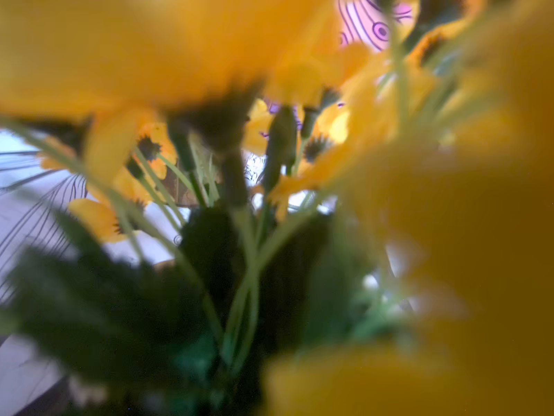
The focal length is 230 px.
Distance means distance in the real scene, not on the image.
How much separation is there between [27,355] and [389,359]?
14.7 cm

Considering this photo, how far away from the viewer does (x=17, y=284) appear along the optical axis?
0.07m

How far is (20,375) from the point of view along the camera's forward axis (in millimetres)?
90

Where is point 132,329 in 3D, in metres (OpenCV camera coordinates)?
(-0.044, 0.035, 0.068)

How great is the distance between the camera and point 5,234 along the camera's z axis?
123 millimetres

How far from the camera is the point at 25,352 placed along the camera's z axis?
96 mm

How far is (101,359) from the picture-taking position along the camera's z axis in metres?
0.06

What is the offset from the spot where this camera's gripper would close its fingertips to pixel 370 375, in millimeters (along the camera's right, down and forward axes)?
(30, -15, -42)

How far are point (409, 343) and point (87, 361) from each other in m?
0.08

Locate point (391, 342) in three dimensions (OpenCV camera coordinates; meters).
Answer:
(0.038, 0.042, 0.083)

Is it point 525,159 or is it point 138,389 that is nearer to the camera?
point 525,159

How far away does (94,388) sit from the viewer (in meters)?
0.06

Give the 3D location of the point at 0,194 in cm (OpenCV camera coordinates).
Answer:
(-18.5, -0.9, 13.7)

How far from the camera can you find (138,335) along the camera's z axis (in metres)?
0.07

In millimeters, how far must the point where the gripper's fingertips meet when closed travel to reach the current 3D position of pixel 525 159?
92

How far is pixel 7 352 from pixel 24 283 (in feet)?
0.21

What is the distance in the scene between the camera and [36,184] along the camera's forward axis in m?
0.15

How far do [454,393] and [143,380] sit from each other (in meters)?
0.07

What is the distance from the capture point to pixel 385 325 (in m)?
0.07

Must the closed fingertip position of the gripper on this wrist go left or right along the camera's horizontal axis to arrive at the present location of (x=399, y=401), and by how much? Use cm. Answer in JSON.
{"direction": "right", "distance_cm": 3.4}
